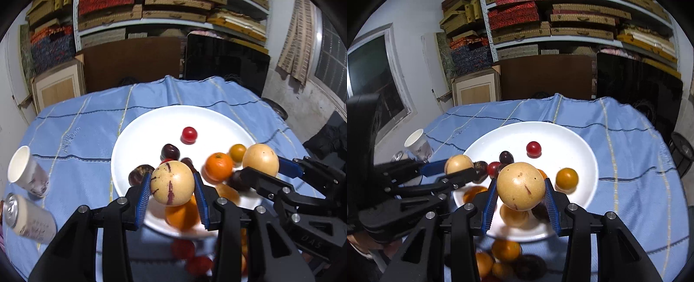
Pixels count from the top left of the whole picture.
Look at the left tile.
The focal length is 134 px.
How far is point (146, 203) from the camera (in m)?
0.091
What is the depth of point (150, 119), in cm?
26.2
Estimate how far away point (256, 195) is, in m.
0.159
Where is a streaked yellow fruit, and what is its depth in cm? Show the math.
Pixel: (172, 183)
Endpoints: (150, 183), (195, 183)
Span in the image = 195 - 150 = 45 px
True span ≈ 3.6 cm
Distance from the camera = focal length · true span / span in the image = 134 · 3.6 / 45 = 10.7 cm
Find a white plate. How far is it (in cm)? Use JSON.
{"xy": [139, 139], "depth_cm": 23.9}
